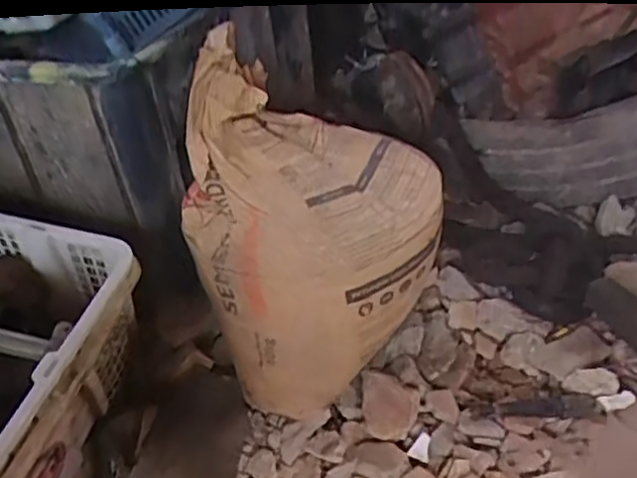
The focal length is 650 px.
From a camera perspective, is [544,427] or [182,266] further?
[182,266]

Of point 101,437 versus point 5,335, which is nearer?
point 5,335

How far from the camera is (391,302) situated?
73.8cm

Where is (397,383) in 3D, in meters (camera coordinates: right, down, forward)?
(0.095, 0.174, 0.787)

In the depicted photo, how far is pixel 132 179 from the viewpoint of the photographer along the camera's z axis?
0.76 metres

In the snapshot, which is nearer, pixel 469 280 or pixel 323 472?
pixel 323 472

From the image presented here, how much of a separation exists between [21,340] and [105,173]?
0.729ft

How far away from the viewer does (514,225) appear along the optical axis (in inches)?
35.70

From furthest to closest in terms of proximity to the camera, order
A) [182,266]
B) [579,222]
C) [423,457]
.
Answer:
[579,222]
[182,266]
[423,457]

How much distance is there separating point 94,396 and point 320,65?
2.779 ft

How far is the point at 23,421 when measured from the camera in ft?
1.90

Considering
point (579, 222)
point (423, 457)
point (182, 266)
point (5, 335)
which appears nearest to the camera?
point (5, 335)

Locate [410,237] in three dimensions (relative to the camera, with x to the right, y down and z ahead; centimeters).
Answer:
(10.3, -0.2, 72.8)

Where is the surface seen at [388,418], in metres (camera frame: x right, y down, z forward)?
(0.081, 0.207, 0.754)

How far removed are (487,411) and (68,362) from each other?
45.7 cm

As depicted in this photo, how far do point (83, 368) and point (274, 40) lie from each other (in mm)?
597

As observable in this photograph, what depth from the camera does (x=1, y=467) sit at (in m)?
0.57

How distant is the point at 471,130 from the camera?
36.51 inches

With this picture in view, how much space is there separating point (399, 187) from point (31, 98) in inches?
17.03

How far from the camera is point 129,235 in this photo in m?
0.82

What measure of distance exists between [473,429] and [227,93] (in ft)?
1.65

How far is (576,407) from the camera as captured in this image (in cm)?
73.3

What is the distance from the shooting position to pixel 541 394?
30.33 inches
